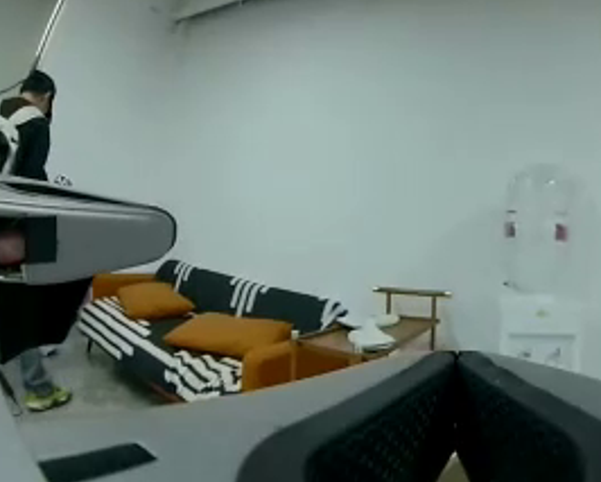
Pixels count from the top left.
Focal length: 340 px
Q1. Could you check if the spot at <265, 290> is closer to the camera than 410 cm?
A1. yes

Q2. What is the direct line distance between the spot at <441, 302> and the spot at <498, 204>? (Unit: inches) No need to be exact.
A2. It's about 22 in.

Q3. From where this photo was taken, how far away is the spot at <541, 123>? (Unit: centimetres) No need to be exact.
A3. Roughly 125 cm from the viewpoint.

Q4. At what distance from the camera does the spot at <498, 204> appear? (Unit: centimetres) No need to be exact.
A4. I'd estimate 139 cm.

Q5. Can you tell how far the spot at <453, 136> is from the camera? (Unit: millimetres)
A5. Roughly 1528 mm from the viewpoint.

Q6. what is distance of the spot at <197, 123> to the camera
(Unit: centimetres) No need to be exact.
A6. Depth: 281 cm.

